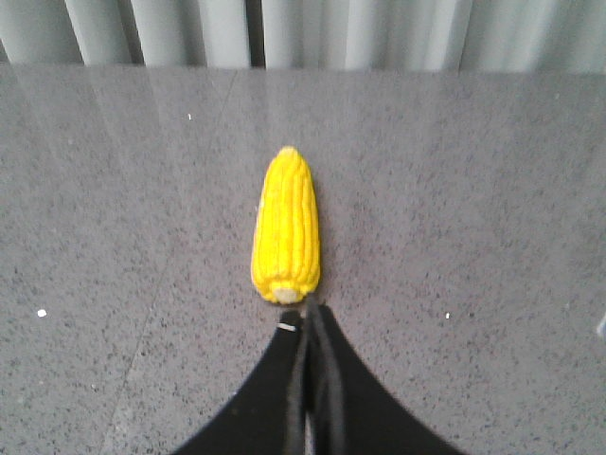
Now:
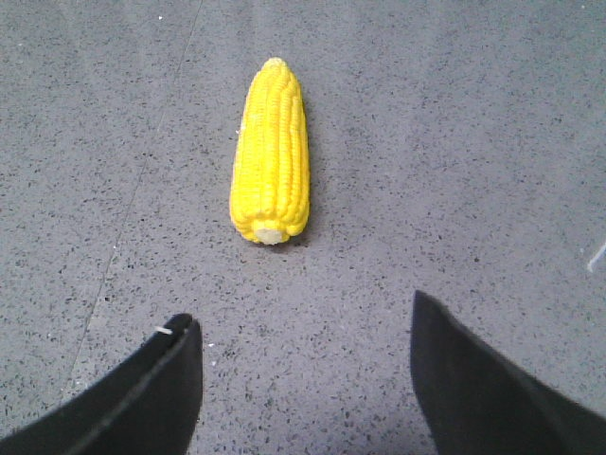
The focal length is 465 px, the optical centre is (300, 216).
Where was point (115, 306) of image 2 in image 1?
[150, 360]
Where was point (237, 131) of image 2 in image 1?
[256, 207]
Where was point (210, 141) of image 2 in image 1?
[233, 217]
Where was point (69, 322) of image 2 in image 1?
[110, 375]
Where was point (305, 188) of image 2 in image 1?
[316, 253]
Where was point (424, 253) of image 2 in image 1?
[424, 310]
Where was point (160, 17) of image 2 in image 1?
[189, 117]
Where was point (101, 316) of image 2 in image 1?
[138, 368]
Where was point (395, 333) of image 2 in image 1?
[400, 381]
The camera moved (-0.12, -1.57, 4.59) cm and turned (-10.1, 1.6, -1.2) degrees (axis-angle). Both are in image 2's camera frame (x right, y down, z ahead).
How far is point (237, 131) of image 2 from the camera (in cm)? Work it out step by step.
In image 1: (256, 207)
Lens distortion: small
Without the rotation = (256, 207) rotated by (10.1, -1.6, 1.2) degrees = (243, 123)
Disparity in y = 123 - 131 = -8 px, too small to triangulate
Estimated depth: about 37.8 cm
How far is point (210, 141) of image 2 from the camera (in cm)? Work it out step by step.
In image 1: (233, 217)
Lens distortion: small
Without the rotation = (233, 217) rotated by (10.1, -1.6, 1.2) degrees = (219, 132)
Disparity in x = 219 - 210 = 9 px, too small to triangulate
Estimated depth: about 36.9 cm
